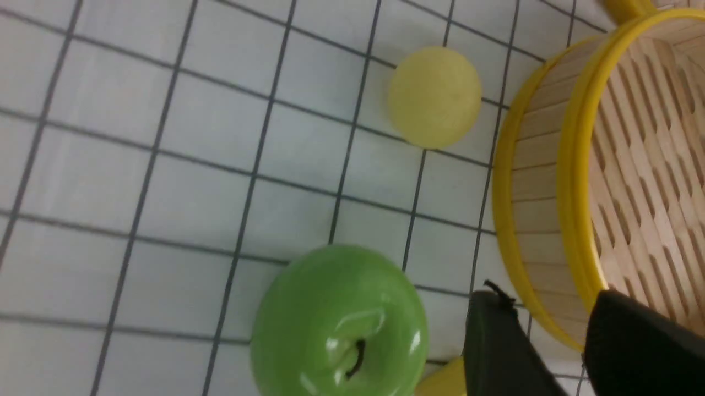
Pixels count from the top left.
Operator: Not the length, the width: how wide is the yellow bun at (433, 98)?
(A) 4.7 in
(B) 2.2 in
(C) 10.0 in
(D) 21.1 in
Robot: B
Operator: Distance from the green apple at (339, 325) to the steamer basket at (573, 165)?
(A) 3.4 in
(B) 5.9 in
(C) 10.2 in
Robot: B
